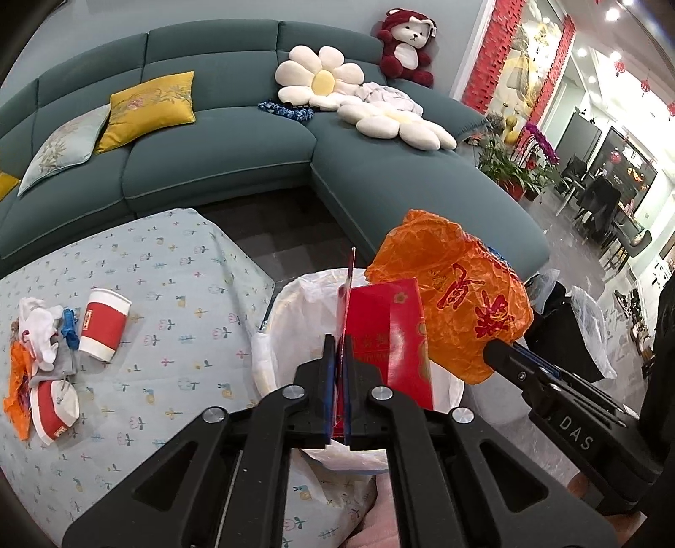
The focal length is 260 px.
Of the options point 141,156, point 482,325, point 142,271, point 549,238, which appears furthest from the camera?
point 549,238

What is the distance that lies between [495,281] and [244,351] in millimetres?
267

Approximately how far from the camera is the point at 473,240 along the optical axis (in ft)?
0.555

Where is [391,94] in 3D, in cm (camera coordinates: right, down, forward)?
(29.9, -101.9, 120.3)

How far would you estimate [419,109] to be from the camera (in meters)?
1.188

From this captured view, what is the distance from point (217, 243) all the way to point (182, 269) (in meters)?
0.081

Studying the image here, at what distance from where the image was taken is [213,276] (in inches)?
13.24

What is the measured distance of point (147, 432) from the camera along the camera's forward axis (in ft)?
0.607

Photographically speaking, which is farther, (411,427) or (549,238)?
(549,238)

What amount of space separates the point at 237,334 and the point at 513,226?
85.6 centimetres

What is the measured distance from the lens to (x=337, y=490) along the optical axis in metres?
0.242

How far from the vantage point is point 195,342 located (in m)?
0.271

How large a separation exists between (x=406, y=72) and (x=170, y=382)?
1.906m

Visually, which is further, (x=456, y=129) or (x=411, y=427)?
(x=456, y=129)

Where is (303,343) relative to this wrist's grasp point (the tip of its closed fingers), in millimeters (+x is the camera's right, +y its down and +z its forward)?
(-54, 74, 265)

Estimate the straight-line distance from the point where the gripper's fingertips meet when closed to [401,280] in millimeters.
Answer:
52

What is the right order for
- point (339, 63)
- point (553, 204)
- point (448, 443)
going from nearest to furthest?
point (448, 443) → point (339, 63) → point (553, 204)

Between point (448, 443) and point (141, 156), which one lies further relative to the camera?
point (141, 156)

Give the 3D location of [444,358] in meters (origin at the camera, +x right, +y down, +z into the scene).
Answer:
(0.072, 0.058, 0.160)

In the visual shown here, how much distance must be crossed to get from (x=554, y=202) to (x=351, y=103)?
3.985 meters

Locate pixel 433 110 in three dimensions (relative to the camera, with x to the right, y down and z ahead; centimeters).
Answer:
(53.5, -92.3, 118.6)

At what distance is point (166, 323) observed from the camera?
10.82 inches

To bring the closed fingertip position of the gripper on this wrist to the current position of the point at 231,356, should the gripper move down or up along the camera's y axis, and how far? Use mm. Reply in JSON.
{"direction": "down", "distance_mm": 61}

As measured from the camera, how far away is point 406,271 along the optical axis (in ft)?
0.602

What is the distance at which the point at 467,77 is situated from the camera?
3.816 feet

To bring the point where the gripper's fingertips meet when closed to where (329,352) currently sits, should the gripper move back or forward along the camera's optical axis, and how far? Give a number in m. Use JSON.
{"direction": "back", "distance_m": 0.027}

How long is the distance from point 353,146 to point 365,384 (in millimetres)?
857
